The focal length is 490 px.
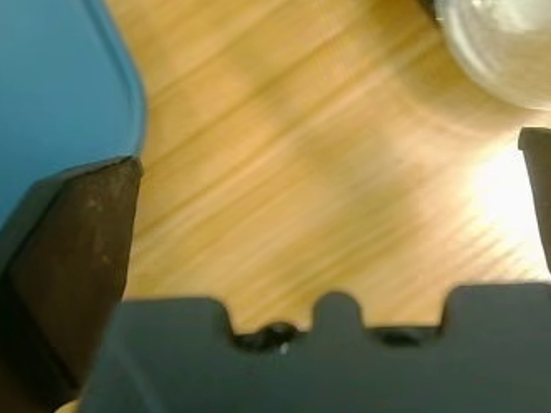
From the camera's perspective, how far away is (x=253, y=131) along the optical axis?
0.514ft

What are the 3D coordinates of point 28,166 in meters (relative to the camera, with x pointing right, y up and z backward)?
(-0.075, 0.013, -0.159)

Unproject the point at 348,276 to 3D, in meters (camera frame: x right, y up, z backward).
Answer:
(0.023, -0.022, -0.155)

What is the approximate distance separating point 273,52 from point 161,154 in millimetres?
48

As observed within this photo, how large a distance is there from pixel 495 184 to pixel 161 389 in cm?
13.5

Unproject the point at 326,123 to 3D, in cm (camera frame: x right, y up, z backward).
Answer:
(1.6, 2.7, -15.6)

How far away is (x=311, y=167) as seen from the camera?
156 millimetres

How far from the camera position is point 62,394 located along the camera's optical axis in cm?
9.2

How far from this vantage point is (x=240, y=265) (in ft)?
0.51

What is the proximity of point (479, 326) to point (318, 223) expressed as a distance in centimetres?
10.5

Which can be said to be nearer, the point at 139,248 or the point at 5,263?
the point at 5,263

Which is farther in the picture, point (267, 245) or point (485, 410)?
point (267, 245)

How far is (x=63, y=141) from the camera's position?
0.16 m

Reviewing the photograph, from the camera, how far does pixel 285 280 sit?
15.6cm

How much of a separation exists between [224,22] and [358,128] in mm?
55

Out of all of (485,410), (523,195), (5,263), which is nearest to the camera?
(485,410)

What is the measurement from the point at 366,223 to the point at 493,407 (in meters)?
0.11

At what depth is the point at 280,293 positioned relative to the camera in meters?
0.16

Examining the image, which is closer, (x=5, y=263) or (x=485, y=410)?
(x=485, y=410)

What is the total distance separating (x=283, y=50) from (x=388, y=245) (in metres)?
0.07

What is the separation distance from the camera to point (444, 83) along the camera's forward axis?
0.15 meters

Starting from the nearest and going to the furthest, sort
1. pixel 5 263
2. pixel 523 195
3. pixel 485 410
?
pixel 485 410, pixel 5 263, pixel 523 195

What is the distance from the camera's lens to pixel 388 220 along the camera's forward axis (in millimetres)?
154
